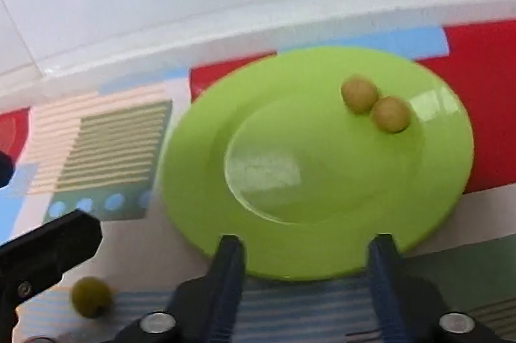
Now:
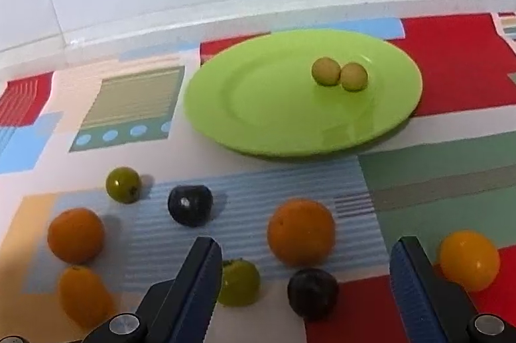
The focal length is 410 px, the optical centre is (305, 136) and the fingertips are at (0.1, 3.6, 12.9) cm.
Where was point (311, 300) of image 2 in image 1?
out of view
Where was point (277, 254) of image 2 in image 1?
out of view
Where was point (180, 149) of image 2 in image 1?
[159, 239]
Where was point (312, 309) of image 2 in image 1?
out of view
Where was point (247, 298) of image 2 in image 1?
out of view
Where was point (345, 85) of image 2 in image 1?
[381, 123]
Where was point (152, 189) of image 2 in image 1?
[126, 299]
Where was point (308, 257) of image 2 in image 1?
out of view
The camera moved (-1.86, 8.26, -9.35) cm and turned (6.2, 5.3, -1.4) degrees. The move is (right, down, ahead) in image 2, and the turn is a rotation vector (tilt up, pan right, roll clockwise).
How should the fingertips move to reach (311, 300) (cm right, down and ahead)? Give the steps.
Match in image 1: out of view, so can't triangulate
Estimated depth ≈ 19.7 cm
Right of the camera ≈ 0.3 cm
Down from the camera ≈ 8.4 cm
Offset = (right, down, depth) - fingertips = (0.3, 8.4, 19.7) - (0.1, 3.6, 12.9) = (0.2, 4.8, 6.8) cm
Between the fingers? no
